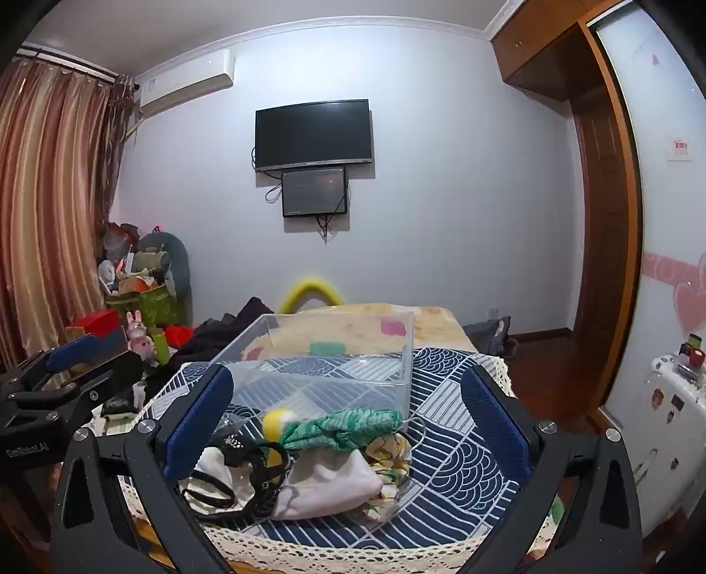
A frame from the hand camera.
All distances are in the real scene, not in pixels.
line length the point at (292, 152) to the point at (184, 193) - 0.8 m
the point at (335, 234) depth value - 1.7 m
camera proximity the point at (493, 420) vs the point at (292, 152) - The point at (493, 420)
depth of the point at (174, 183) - 1.6 m
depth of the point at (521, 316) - 1.8 m
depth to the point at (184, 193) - 1.6 m
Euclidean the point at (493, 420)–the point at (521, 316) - 2.1 m
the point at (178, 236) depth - 1.7 m
